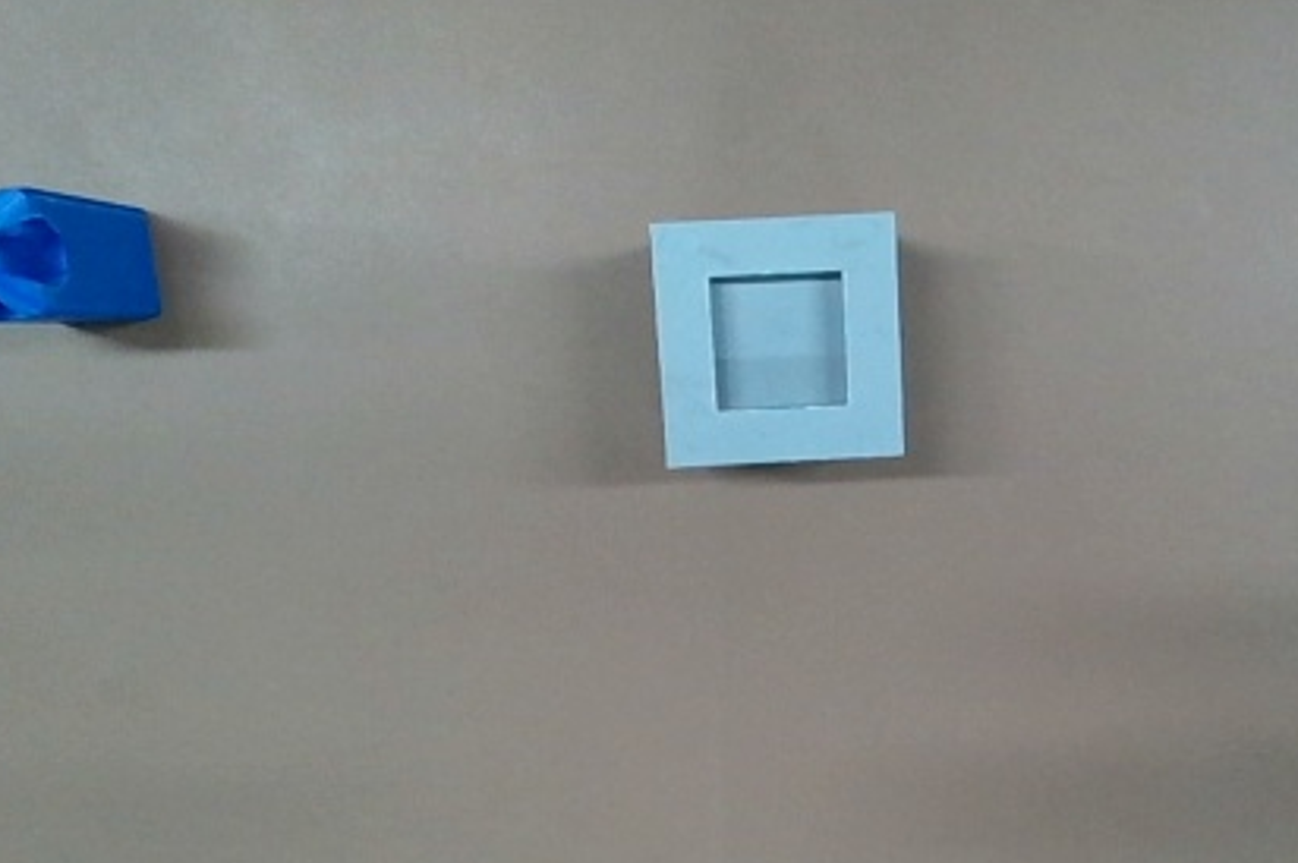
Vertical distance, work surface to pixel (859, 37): 0.000 meters
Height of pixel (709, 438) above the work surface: 0.075 meters
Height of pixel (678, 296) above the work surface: 0.080 meters
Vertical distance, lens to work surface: 0.537 meters
